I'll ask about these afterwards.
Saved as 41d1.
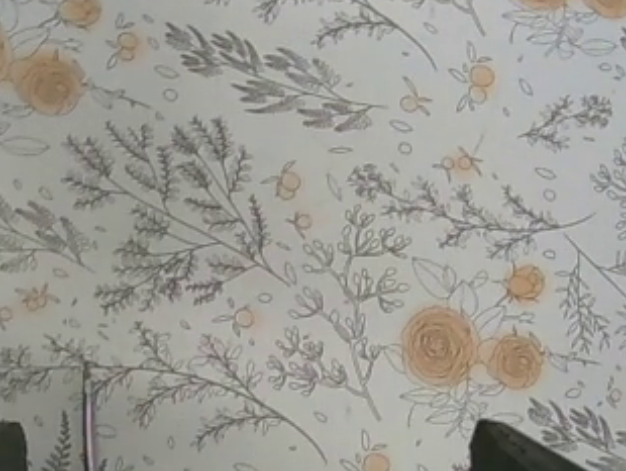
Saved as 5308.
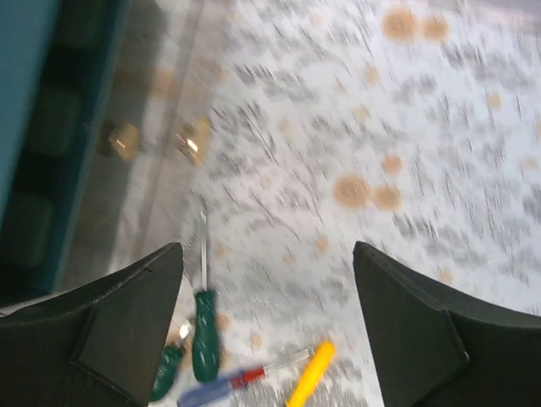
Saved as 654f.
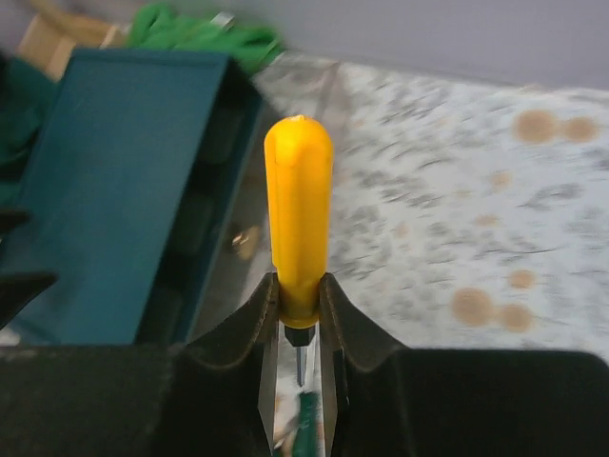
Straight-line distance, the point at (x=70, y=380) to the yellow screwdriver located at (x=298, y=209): 8.1 cm.
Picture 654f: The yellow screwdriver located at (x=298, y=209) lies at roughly 10.9 cm from the camera.
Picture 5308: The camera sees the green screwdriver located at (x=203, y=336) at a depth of 35.3 cm.
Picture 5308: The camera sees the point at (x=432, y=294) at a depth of 8.6 cm.
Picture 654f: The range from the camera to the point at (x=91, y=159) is 39.7 cm.
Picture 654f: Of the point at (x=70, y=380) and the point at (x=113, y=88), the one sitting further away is the point at (x=113, y=88).
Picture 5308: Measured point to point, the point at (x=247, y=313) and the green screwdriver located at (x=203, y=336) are 5.3 cm apart.
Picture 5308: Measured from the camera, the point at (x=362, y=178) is 37.4 cm away.
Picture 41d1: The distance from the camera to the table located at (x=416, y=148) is 40.5 cm.
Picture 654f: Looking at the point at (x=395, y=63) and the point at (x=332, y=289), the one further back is the point at (x=395, y=63).
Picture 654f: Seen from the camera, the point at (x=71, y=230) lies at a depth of 38.6 cm.
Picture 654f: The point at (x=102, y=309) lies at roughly 35.0 cm from the camera.
